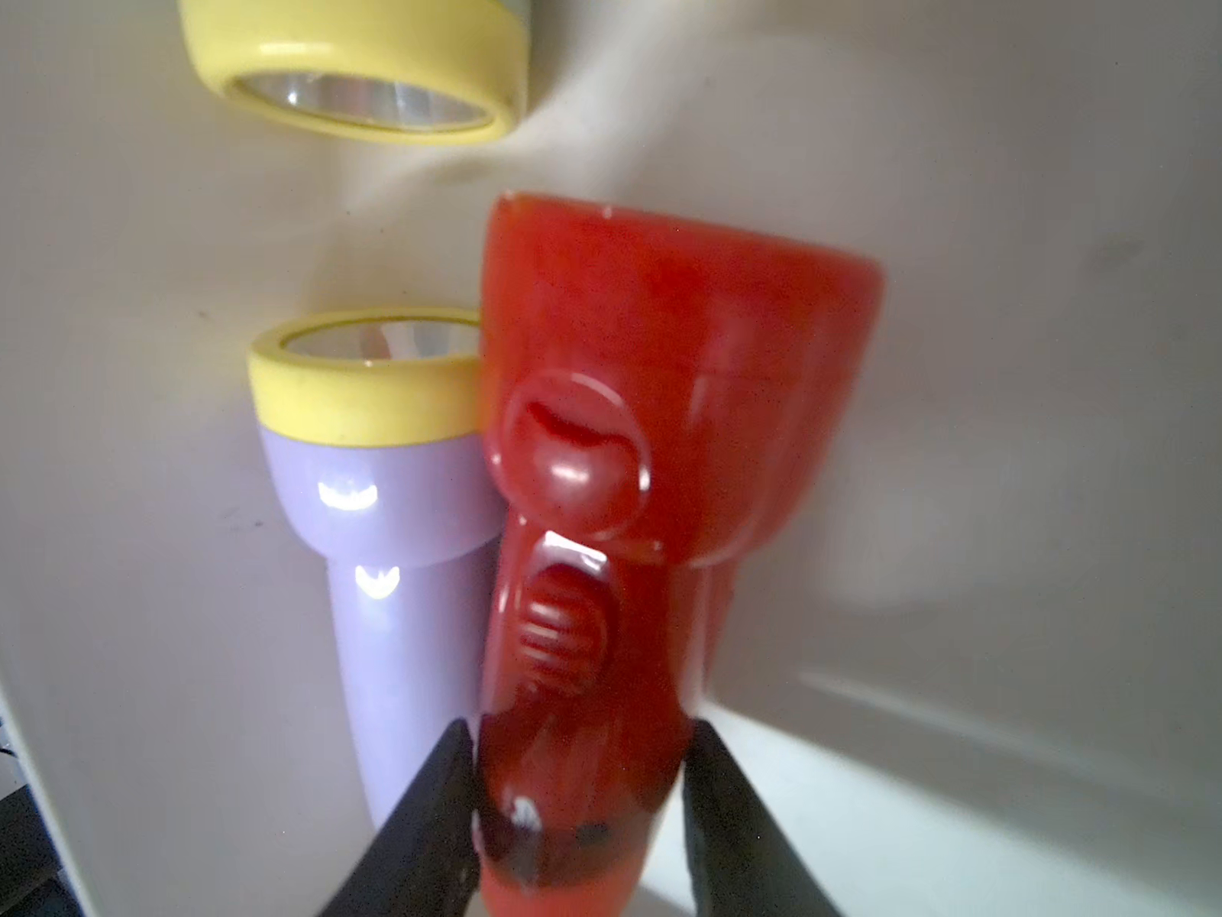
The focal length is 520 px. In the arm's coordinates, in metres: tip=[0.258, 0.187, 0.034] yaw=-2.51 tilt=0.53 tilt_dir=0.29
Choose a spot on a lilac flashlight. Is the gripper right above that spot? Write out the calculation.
Lilac flashlight: at (396, 509)
Spot straight below the gripper: (580, 747)
Offset right in the image ≈ -0.024 m
Offset up in the image ≈ 0.046 m
Image right, in the arm's axes = (cos(yaw), sin(yaw)) = (cos(-2.51), sin(-2.51)) = (-0.807, -0.590)
Image up, in the arm's axes = (-sin(yaw), cos(yaw)) = (0.590, -0.807)
Move = offset right * image right + offset up * image up = -0.024 * (-0.807, -0.590) + 0.046 * (0.590, -0.807) = (0.047, -0.023) m
Target = tip + move = (0.258, 0.187) + (0.047, -0.023) = (0.305, 0.164) m
Length of the move = sqrt(0.047^2 + (-0.023)^2) = 0.052 m
Lined up (within 0.02 m)? 0.052 >= 0.02, so no
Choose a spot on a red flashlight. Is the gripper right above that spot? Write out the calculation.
Red flashlight: at (651, 382)
Spot straight below the gripper: (580, 747)
Offset right in the image ≈ 0.016 m
Offset up in the image ≈ 0.068 m
Image right, in the arm's axes = (cos(yaw), sin(yaw)) = (cos(-2.51), sin(-2.51)) = (-0.807, -0.590)
Image up, in the arm's axes = (-sin(yaw), cos(yaw)) = (0.590, -0.807)
Move = offset right * image right + offset up * image up = 0.016 * (-0.807, -0.590) + 0.068 * (0.590, -0.807) = (0.027, -0.064) m
Target = tip + move = (0.258, 0.187) + (0.027, -0.064) = (0.285, 0.123) m
Length of the move = sqrt(0.027^2 + (-0.064)^2) = 0.069 m
Lined up (within 0.02 m)? 0.069 >= 0.02, so no
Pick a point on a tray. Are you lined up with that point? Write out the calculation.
Tray: at (86, 262)
Spot straight below the gripper: (580, 747)
Offset right in the image ≈ -0.059 m
Offset up in the image ≈ 0.078 m
Image right, in the arm's axes = (cos(yaw), sin(yaw)) = (cos(-2.51), sin(-2.51)) = (-0.807, -0.590)
Image up, in the arm's axes = (-sin(yaw), cos(yaw)) = (0.590, -0.807)
Move = offset right * image right + offset up * image up = -0.059 * (-0.807, -0.590) + 0.078 * (0.590, -0.807) = (0.094, -0.028) m
Target = tip + move = (0.258, 0.187) + (0.094, -0.028) = (0.352, 0.159) m
Length of the move = sqrt(0.094^2 + (-0.028)^2) = 0.098 m
Lined up (within 0.02 m)? 0.098 >= 0.02, so no
